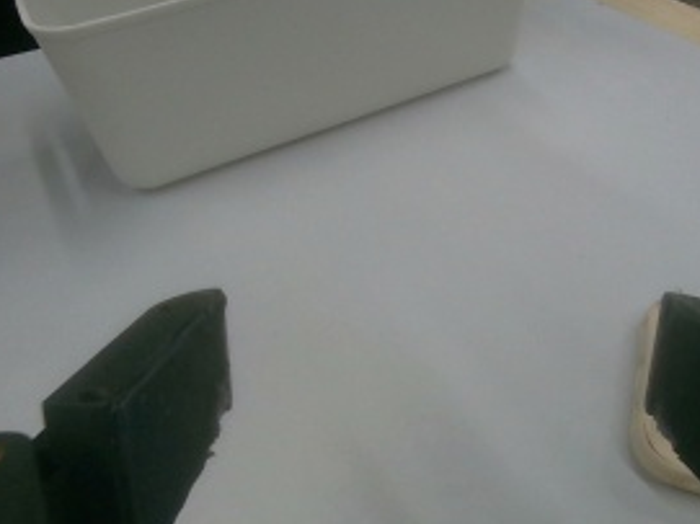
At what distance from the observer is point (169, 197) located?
31.2 cm

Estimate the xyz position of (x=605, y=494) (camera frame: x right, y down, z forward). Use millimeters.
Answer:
(86, 78, 180)

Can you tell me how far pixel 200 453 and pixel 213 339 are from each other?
0.057 feet

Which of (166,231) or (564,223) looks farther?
(166,231)

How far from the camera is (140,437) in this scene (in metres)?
0.070

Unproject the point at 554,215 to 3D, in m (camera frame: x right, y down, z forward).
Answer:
(0.101, -0.023, 0.273)

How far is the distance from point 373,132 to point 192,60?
4.27 inches

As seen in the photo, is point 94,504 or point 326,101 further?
point 326,101

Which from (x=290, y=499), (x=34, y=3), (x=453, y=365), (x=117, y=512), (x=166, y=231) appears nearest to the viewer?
(x=117, y=512)

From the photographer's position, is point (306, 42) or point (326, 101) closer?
point (306, 42)

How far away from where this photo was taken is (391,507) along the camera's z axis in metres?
0.187

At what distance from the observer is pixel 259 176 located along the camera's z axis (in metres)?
0.316

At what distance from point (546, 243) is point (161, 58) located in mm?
199

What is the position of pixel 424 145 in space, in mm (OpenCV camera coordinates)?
(43, -66, 321)

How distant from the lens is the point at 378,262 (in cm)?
26.4

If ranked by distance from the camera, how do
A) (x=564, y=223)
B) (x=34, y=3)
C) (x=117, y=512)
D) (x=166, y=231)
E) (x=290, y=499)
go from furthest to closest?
(x=34, y=3) > (x=166, y=231) > (x=564, y=223) > (x=290, y=499) > (x=117, y=512)

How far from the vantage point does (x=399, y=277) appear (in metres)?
0.256

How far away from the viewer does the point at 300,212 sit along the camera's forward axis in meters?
0.293

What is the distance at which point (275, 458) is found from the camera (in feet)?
0.669

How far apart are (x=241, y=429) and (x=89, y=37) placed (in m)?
0.180

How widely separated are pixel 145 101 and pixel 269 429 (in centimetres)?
16.9

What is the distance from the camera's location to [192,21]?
26.4 centimetres

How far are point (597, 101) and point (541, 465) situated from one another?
0.780 feet
